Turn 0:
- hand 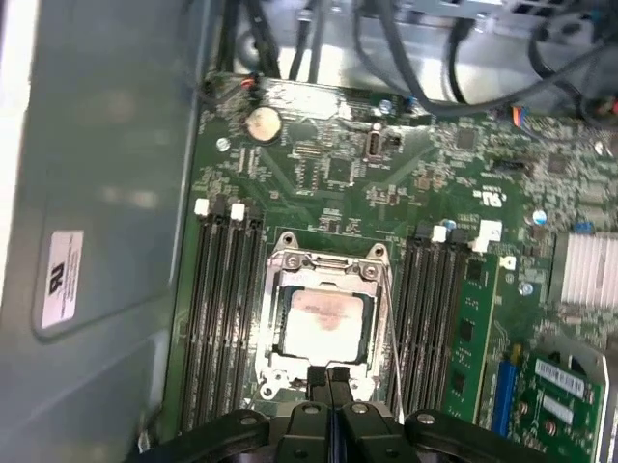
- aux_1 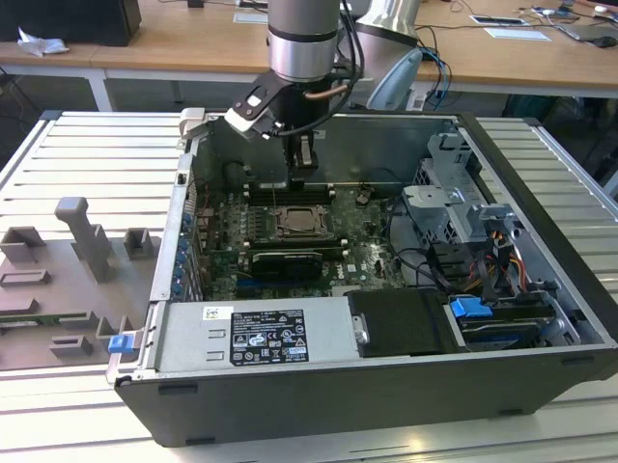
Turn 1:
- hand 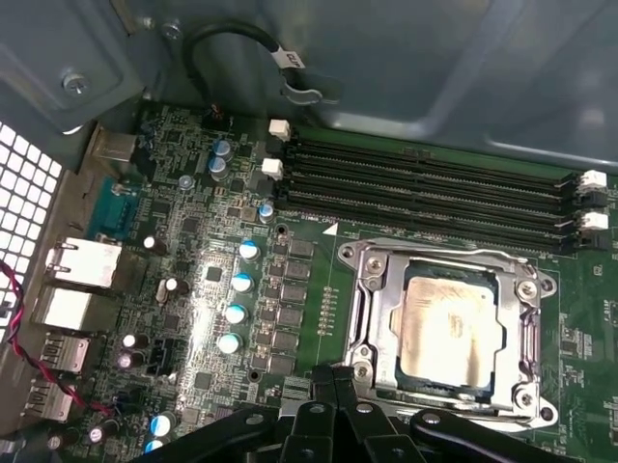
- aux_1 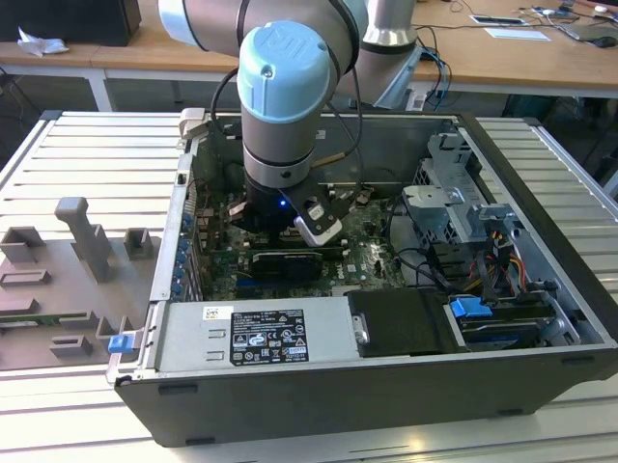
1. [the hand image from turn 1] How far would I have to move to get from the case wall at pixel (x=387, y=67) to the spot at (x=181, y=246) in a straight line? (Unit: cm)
11.9
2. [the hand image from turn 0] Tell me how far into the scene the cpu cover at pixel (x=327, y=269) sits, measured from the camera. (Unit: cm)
22.6
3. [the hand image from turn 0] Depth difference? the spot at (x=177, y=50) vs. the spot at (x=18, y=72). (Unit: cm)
10.6
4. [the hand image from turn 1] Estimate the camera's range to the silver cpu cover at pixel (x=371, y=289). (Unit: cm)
17.2
